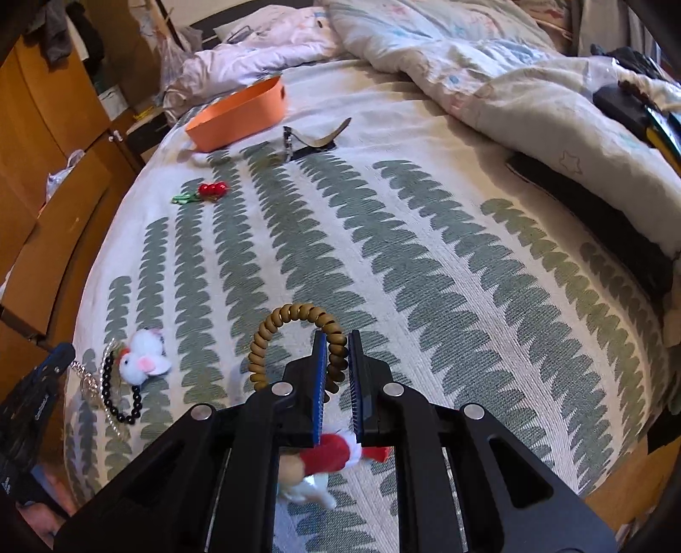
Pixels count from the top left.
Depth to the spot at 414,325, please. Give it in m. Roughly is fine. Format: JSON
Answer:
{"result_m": 0.17}
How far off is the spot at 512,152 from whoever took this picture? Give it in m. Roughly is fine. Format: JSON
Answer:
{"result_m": 0.27}
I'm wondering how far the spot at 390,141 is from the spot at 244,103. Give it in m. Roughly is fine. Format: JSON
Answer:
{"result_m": 0.25}
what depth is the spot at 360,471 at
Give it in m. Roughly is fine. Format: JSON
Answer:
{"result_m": 0.13}
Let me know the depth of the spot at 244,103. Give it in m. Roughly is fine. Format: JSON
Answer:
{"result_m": 0.35}
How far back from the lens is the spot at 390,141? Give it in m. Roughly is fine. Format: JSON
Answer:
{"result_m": 0.30}
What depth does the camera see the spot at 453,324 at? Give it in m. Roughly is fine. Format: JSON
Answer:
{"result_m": 0.16}
